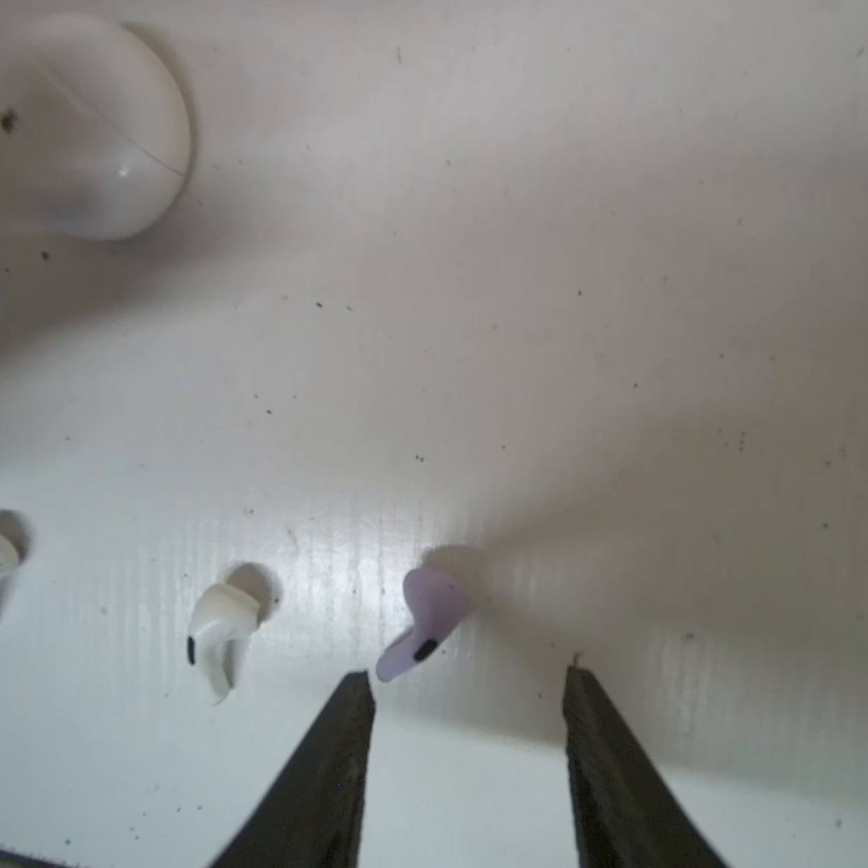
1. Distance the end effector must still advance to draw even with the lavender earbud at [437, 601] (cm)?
Roughly 3.2 centimetres.
